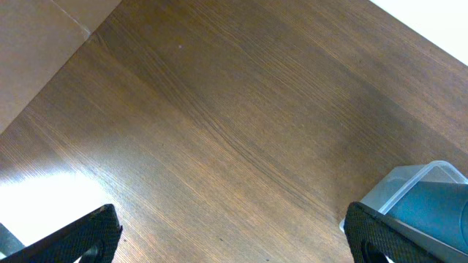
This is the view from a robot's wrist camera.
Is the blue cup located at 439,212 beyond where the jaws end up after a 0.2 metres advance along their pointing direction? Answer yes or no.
No
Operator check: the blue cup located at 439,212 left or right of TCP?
From what I can see, right.
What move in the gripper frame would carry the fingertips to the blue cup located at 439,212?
Move the gripper 0.253 metres right, 0.145 metres down and 0.147 metres forward.
